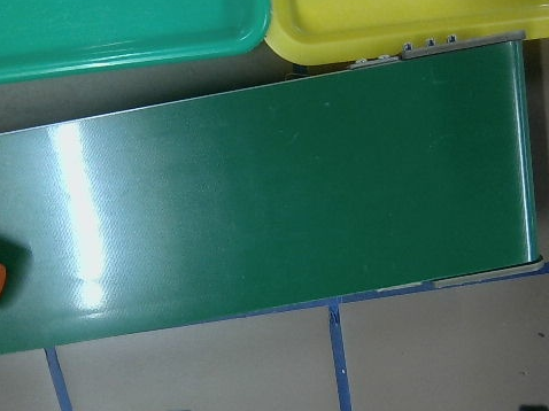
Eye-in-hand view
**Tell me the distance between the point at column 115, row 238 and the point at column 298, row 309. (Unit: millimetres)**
Just about 164 mm.

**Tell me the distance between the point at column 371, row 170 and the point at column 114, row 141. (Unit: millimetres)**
Just about 169 mm.

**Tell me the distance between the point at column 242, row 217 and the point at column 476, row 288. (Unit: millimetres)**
Just about 215 mm.

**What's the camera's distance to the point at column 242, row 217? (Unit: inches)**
14.3 in, roughly.

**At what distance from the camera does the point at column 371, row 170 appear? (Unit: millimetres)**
The depth is 352 mm.

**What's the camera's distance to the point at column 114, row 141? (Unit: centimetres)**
35.8 cm from the camera.

